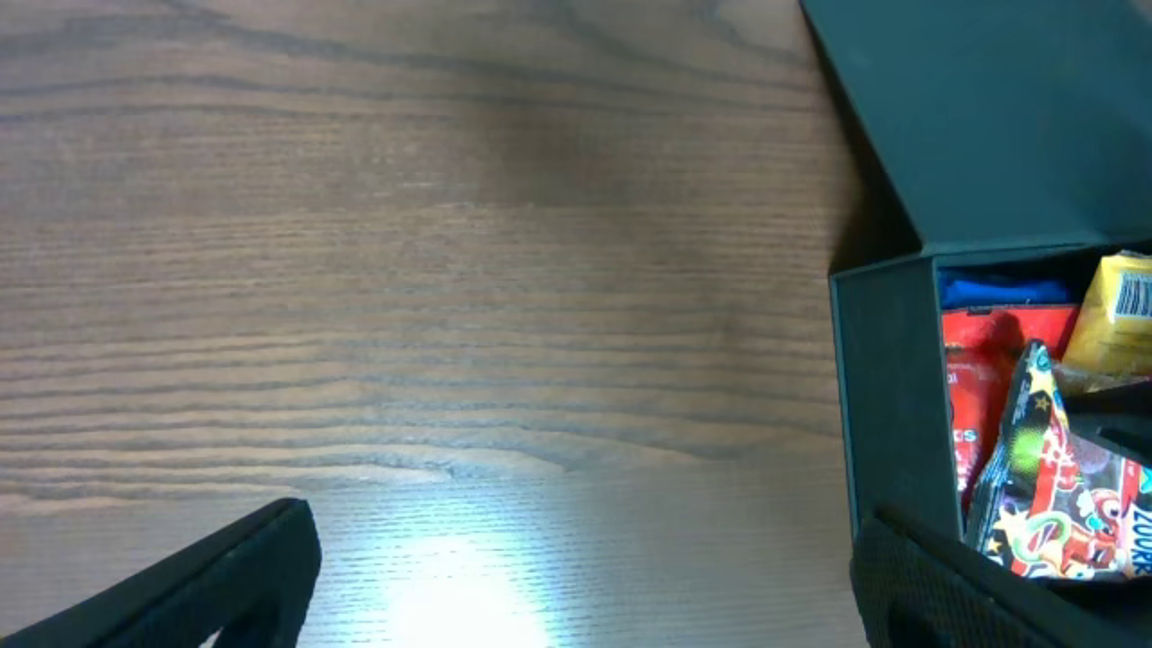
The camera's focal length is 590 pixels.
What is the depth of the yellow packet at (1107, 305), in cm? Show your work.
Physical span ≈ 5.4 cm
Edges: (1107, 258), (1107, 371)
Span in the image = 371 - 258 = 113 px
Distance = focal length * physical span / span in the image = 590 * 5.4 / 113 = 28.2 cm
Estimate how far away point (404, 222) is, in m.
0.308
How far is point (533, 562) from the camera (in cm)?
30.8
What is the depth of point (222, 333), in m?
0.296
